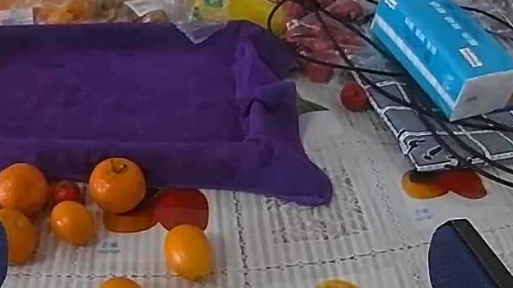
**Question:** Would rotating the camera to the right push the purple towel seen at <54, 97> further from the centre of view? Format: JSON
**Answer:** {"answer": "yes"}

**Question:** If I poke the large stemmed orange mandarin seen at <118, 186> on its left side, will it slide toward the centre of the photo? Format: JSON
**Answer:** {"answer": "yes"}

